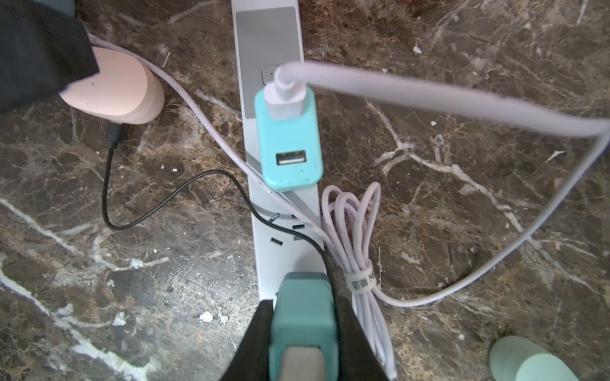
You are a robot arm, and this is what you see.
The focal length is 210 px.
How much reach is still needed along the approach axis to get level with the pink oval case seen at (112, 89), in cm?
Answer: roughly 8.4 centimeters
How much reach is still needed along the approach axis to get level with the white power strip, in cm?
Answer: roughly 10.3 centimeters
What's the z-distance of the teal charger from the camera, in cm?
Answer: roughly 7.8 centimeters
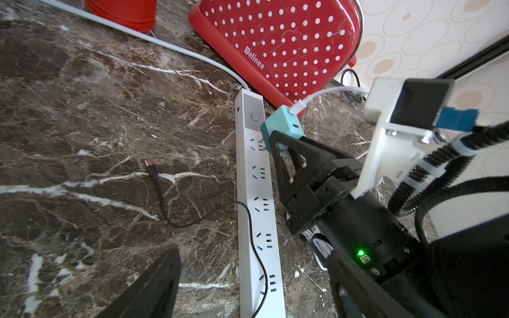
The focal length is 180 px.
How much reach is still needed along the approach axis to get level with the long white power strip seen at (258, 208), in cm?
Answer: roughly 11.6 centimeters
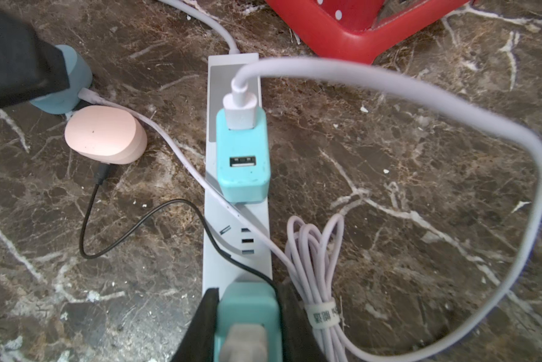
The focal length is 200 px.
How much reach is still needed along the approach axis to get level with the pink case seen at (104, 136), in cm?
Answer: roughly 9.3 centimeters
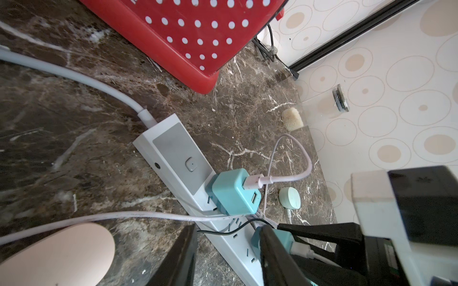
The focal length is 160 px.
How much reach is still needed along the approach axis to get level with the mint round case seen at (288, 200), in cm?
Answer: roughly 18.0 centimeters
